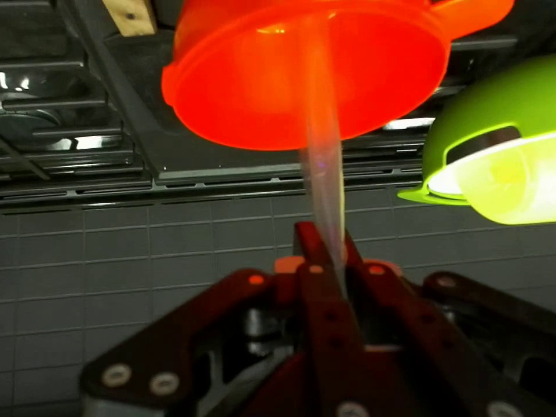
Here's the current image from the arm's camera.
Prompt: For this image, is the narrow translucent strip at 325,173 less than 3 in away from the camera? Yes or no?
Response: no

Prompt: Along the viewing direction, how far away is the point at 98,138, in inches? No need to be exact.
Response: Close to 17 in.

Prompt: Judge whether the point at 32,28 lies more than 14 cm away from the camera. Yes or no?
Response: yes

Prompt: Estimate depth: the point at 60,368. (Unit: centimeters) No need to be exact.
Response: I'd estimate 58 cm.

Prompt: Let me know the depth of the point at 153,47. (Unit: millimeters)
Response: Estimated at 285 mm.

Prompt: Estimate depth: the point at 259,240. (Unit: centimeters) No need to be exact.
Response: Around 66 cm.

